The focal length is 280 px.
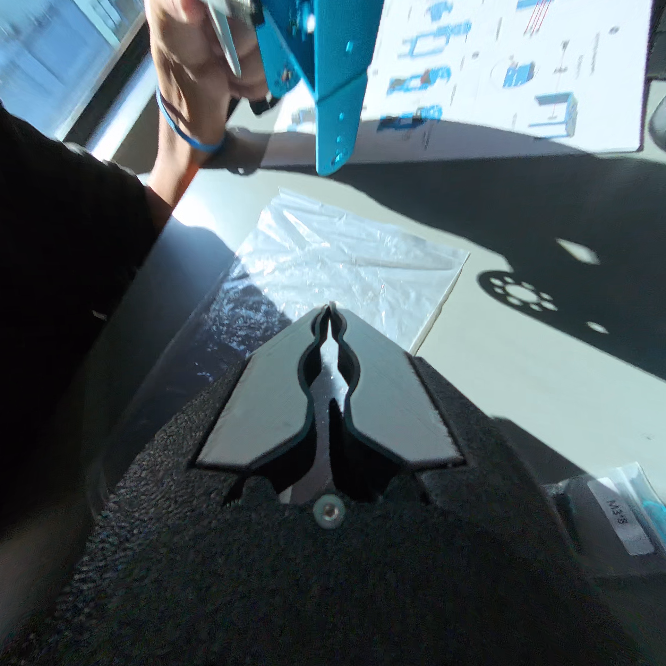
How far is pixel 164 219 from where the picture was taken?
0.332 m

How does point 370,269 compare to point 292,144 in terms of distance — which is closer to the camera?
point 370,269

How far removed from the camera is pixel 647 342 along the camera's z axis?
0.489 ft

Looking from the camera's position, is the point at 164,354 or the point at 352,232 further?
the point at 164,354

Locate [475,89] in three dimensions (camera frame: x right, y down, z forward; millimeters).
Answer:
(114, -195, 224)

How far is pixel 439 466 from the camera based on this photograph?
2.49 inches

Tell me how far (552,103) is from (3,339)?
0.469m

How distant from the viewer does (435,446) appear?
6.7 cm

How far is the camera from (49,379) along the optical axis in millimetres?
266

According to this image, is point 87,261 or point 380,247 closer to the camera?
point 380,247

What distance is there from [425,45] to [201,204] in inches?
10.05

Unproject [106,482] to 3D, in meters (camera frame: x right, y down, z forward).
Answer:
(-0.184, 0.121, 0.227)

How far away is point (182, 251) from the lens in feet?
0.916

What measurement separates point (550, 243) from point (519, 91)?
130 mm

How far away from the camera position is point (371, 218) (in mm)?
223

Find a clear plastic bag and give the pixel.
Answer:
[342,252]

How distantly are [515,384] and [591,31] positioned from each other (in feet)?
0.878

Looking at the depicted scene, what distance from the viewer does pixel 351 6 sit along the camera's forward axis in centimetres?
8.6

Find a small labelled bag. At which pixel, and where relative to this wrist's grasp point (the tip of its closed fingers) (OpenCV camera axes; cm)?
(627, 511), offset (13.9, 9.9, -2.1)
